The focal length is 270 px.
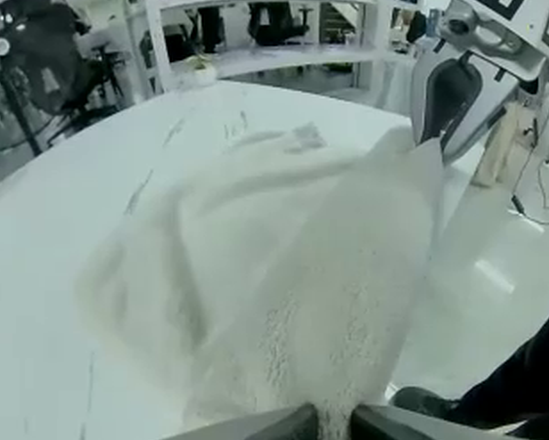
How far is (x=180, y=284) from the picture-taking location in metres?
0.20

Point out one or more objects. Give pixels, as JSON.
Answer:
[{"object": "towel", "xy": [278, 285]}]

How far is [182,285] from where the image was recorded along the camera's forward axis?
194 mm

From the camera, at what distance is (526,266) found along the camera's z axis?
1019 mm

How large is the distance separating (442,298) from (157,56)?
5.315ft

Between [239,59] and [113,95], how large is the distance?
4.418 feet

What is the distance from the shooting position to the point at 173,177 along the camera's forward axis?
0.32 meters

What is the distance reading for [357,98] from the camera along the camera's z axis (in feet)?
7.86

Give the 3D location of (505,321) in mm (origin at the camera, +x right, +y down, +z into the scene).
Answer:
(972, 400, 823)

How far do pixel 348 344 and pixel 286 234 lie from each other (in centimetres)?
12.3

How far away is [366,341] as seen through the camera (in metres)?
0.11

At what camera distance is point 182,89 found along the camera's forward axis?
0.67 meters

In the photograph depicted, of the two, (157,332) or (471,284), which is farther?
(471,284)

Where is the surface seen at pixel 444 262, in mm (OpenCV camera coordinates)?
(804, 181, 1106)

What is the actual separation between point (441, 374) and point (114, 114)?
1.22m

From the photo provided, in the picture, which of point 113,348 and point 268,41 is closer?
point 113,348

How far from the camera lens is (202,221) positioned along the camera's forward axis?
0.25m
